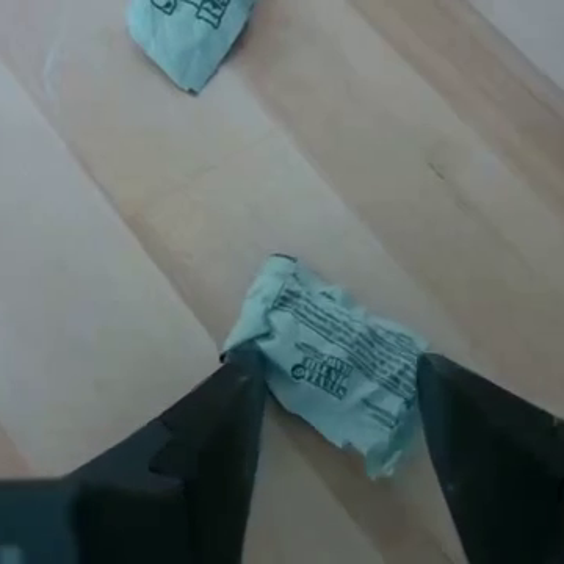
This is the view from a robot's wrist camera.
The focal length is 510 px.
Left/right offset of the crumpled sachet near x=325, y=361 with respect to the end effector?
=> 0.4 cm left
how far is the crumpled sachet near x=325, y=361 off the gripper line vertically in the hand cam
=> 0.6 cm up
